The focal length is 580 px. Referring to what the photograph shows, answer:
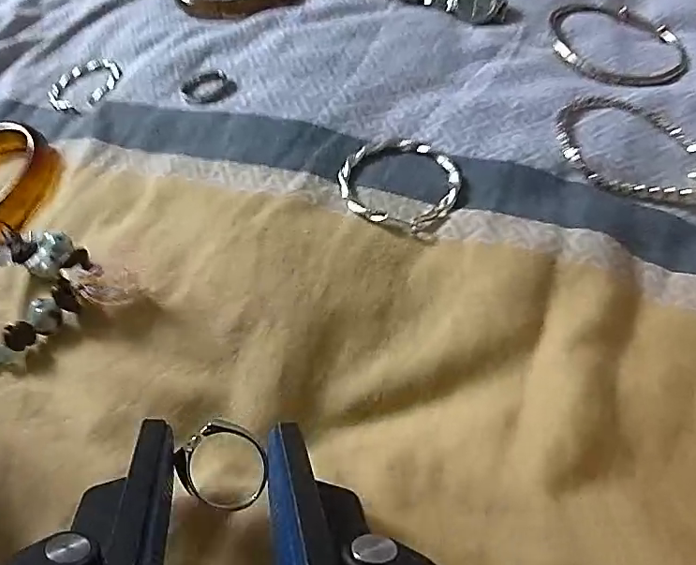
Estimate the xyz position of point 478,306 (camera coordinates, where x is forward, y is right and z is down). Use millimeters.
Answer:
(156, 36, 6)

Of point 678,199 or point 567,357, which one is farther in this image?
point 678,199

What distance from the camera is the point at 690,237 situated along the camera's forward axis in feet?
0.54

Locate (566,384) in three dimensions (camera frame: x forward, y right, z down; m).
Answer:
(0.137, 0.056, 0.025)

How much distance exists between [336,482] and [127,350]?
0.07m

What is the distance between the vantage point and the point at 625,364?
142 millimetres

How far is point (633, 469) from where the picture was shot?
0.397ft

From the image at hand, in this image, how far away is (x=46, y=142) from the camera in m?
0.23

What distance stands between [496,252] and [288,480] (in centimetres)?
9.8

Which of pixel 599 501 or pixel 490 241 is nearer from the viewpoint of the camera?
pixel 599 501

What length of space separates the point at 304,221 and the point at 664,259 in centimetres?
11.5

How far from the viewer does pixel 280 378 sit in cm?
14.8

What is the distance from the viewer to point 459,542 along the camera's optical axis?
118mm

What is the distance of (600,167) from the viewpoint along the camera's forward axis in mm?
184

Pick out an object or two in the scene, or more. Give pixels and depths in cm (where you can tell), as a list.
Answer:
- small silver ring [222, 466]
- silver wristwatch [451, 0]: 26.0 cm

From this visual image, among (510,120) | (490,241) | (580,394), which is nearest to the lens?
(580,394)

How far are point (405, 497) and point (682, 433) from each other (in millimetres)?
75

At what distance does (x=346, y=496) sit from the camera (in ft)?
0.31
